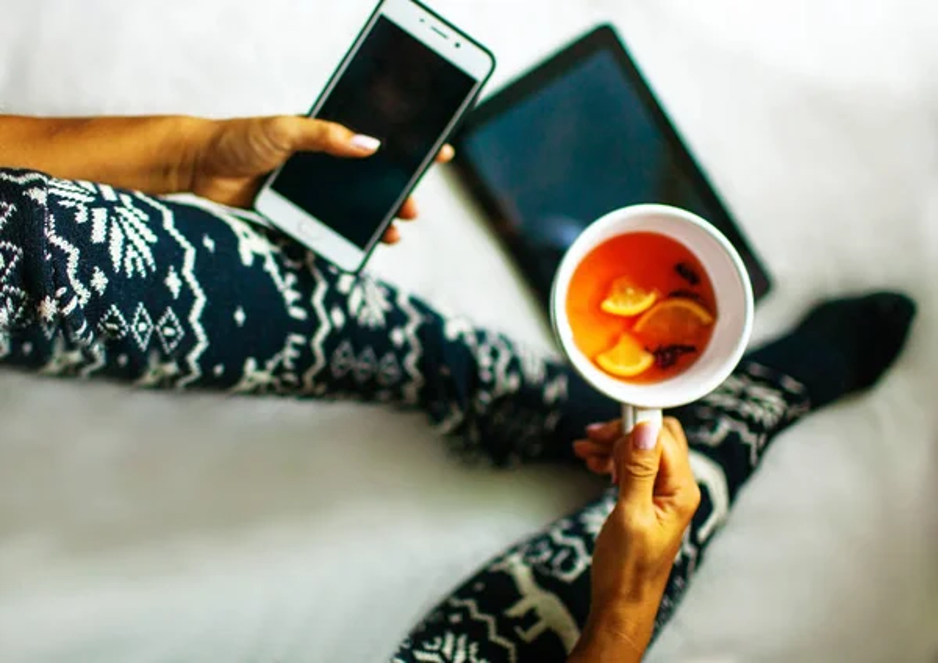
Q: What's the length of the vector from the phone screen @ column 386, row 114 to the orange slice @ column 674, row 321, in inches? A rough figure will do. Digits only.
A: 8
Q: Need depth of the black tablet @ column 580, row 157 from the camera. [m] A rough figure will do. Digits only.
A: 0.78
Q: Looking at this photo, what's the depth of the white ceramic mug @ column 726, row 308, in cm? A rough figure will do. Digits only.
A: 57
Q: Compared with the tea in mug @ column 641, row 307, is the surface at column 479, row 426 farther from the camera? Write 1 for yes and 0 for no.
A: 1
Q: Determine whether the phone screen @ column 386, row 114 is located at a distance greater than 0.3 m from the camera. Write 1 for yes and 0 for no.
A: 1
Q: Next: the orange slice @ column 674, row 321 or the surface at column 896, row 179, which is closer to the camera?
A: orange slice @ column 674, row 321
